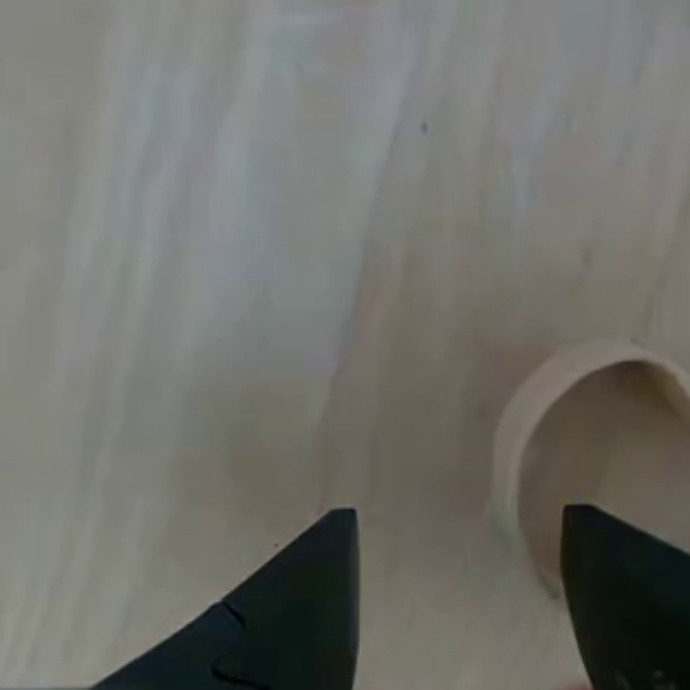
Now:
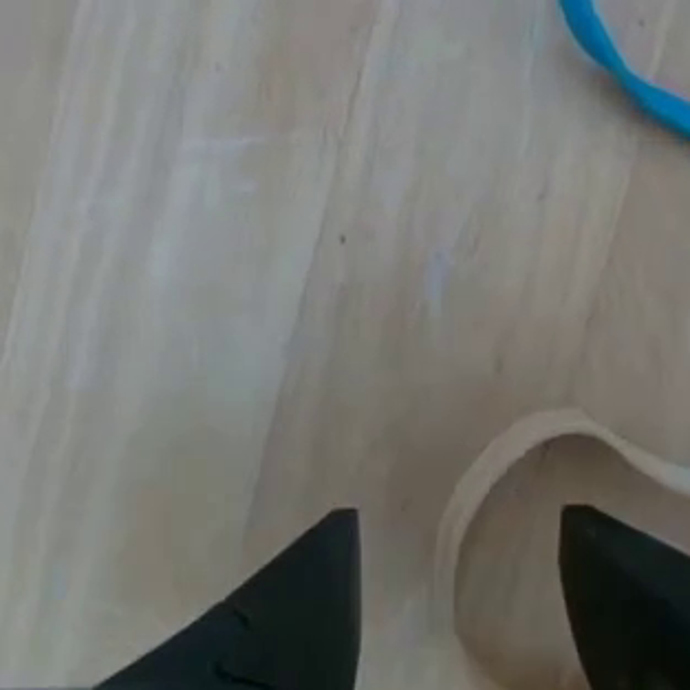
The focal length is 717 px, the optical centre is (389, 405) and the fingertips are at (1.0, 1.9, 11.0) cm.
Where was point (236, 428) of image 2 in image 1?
[308, 330]
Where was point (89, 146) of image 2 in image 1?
[154, 21]
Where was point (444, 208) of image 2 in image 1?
[531, 94]
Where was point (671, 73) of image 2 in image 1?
out of view
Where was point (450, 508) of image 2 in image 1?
[502, 428]
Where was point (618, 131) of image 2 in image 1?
out of view
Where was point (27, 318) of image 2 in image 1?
[91, 211]
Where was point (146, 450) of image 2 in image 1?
[213, 354]
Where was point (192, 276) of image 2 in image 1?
[263, 166]
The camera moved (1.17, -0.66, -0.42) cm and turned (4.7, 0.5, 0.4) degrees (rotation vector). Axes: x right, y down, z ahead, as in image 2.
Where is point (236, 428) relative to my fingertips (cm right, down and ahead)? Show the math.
Match in image 1: (308, 330)
Lens distortion: small
Corrected for the turn = (308, 330) rotated by (-4.7, -0.5, -0.4) degrees = (302, 390)
Shift in x = 302 - 236 = 66 px
Pixels from centre = 302 - 389 = -87 px
Depth = (focal length * move right - pixels from centre * move ahead) / shift = (717 * 1.17 - (-87) * (-0.42)) / 66 = (838.89 - 36.54) / 66 = 802.35 / 66 = 12.2 cm
Right of the camera = (x - centre x) * depth / focal length = (236 - 389) * 12.2 / 717 = -2.6 cm
Down from the camera = (y - centre y) * depth / focal length = (428 - 405) * 12.2 / 717 = 0.4 cm
From the fingertips = (right, down, depth) - fingertips = (-2.6, 0.4, 12.2) - (1.0, 1.9, 11.0) = (-3.6, -1.5, 1.2) cm
Would closing now pinch that exact spot? no
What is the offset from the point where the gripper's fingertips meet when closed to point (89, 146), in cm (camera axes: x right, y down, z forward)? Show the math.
Match in image 1: (154, 21)
Lens distortion: small
Corrected for the turn = (154, 21) rotated by (-4.7, -0.5, -0.4) degrees = (154, 94)
Shift in x = 154 - 89 = 65 px
Pixels from centre = 154 - 389 = -235 px
Depth = (focal length * move right - pixels from centre * move ahead) / shift = (717 * 1.17 - (-235) * (-0.42)) / 65 = (838.89 - 98.7) / 65 = 740.19 / 65 = 11.4 cm
Right of the camera = (x - centre x) * depth / focal length = (89 - 389) * 11.4 / 717 = -4.8 cm
Down from the camera = (y - centre y) * depth / focal length = (146 - 405) * 11.4 / 717 = -4.1 cm
From the fingertips = (right, down, depth) - fingertips = (-4.8, -4.1, 11.4) - (1.0, 1.9, 11.0) = (-5.8, -6.0, 0.4) cm
Would closing now pinch that exact spot? no
